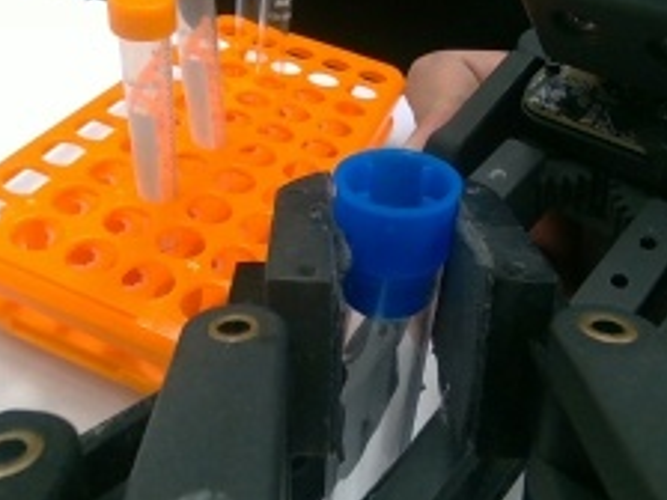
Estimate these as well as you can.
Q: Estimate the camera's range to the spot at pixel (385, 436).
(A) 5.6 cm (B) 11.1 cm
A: (B)
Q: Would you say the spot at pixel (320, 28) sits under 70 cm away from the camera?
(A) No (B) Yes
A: (A)
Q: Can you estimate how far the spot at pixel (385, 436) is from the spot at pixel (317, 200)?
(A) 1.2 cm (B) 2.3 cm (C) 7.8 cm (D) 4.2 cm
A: (D)
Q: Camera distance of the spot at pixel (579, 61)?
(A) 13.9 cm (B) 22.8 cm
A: (A)
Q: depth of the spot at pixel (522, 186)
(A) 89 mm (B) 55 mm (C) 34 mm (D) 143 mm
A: (D)
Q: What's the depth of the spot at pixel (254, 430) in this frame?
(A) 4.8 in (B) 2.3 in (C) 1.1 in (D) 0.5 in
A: (B)
